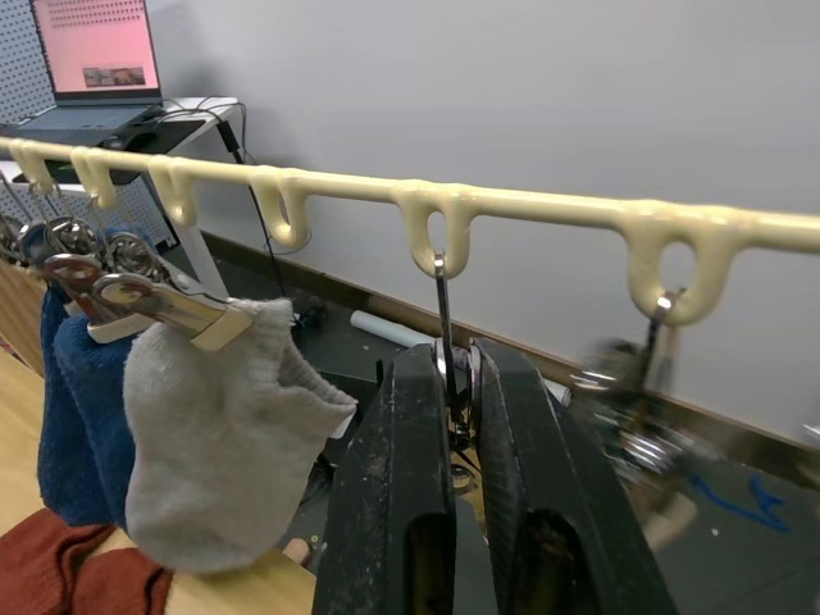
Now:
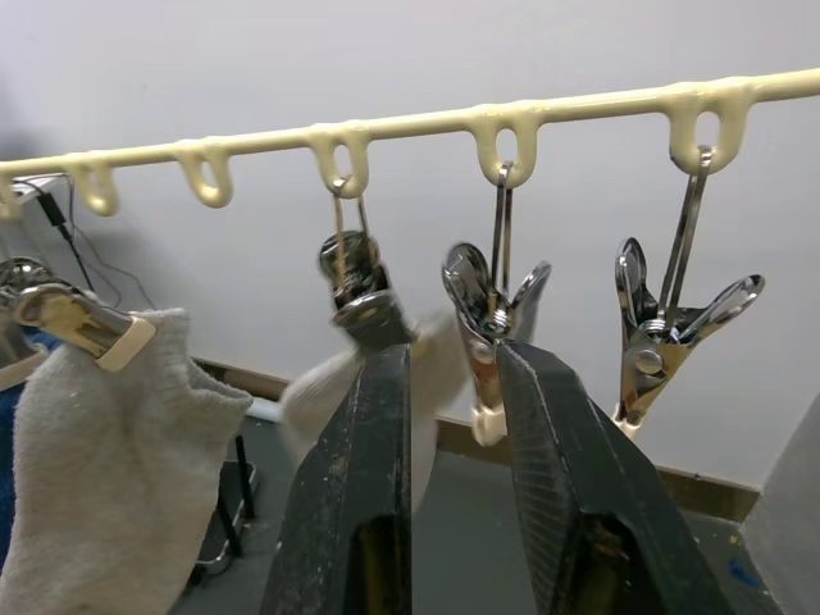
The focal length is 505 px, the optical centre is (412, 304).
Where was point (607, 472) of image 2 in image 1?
on the gripper
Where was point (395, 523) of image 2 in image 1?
on the gripper
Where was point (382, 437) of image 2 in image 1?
on the gripper
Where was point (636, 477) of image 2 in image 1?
on the gripper
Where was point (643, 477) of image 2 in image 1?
on the gripper
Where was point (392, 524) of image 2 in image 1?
on the gripper
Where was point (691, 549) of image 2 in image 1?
on the gripper
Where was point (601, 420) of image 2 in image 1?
on the gripper
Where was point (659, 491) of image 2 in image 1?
on the gripper
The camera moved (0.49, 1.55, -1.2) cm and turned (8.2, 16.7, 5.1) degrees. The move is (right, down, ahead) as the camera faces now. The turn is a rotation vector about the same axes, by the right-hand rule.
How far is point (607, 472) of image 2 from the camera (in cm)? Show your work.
In image 1: it moves with the camera, so can't triangulate
Depth ≈ 6.5 cm
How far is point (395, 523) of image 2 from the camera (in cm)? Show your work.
In image 1: it moves with the camera, so can't triangulate
Depth ≈ 6.0 cm
